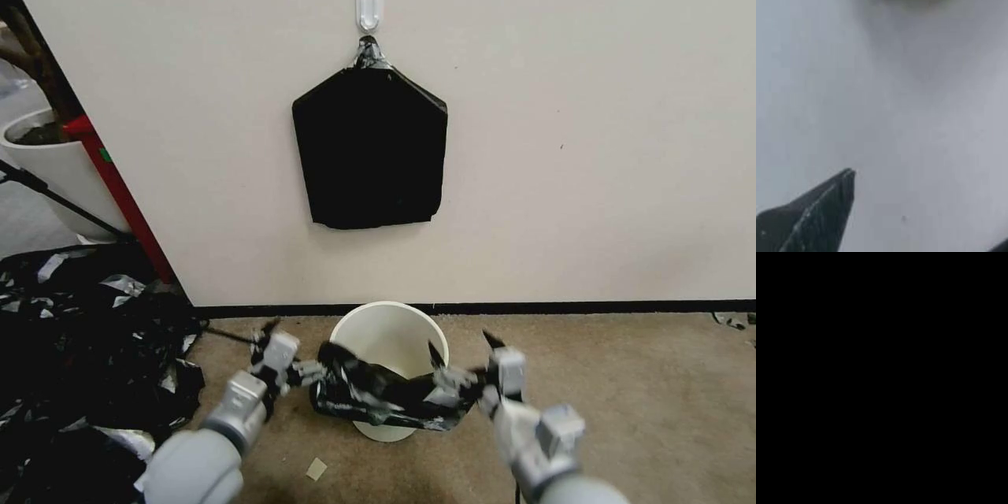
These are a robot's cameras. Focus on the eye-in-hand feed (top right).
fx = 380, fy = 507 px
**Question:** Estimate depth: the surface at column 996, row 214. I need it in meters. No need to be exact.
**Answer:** 0.53 meters

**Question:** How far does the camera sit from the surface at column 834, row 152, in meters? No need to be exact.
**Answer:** 0.45 meters

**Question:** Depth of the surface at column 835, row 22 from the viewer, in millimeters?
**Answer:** 396 millimeters

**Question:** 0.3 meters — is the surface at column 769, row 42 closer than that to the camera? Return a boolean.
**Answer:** False

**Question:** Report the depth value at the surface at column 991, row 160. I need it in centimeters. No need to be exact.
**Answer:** 49 centimeters

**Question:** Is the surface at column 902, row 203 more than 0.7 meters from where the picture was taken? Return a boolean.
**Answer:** False

